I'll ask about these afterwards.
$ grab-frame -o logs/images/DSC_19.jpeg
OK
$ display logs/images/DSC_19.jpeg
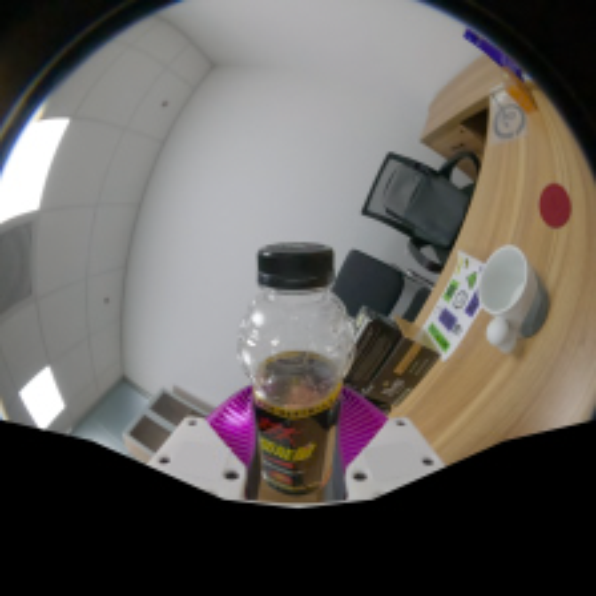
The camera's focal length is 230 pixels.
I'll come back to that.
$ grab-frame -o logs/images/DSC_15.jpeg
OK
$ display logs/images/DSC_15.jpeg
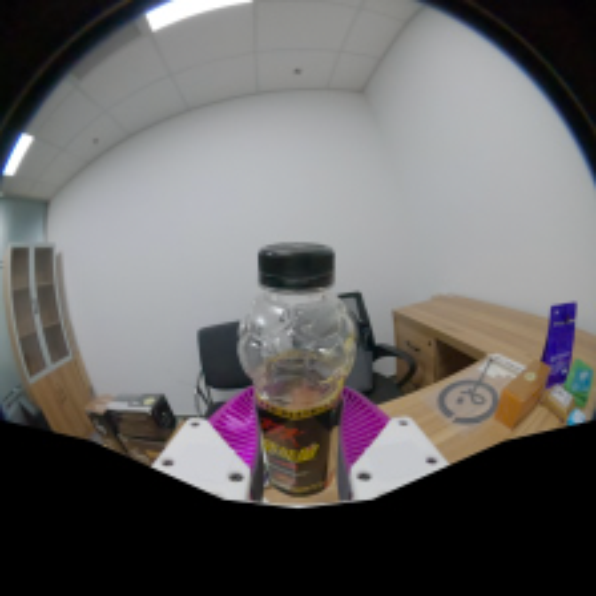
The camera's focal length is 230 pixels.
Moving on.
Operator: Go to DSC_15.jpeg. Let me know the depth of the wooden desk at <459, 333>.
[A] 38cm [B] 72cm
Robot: B
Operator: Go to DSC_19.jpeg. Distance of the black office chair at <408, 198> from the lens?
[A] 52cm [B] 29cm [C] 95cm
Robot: C
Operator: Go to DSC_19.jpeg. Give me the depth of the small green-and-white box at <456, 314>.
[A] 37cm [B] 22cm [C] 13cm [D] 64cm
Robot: A
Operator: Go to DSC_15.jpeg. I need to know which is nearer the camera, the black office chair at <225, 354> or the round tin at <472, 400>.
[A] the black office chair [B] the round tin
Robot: B
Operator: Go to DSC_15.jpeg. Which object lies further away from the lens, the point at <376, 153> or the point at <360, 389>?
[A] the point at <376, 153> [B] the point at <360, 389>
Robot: A
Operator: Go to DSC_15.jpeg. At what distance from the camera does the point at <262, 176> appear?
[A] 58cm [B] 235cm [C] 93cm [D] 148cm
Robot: D
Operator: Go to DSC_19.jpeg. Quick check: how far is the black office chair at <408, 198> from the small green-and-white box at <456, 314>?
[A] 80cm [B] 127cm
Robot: A
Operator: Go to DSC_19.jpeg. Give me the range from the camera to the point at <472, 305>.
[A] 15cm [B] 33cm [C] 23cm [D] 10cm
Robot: B
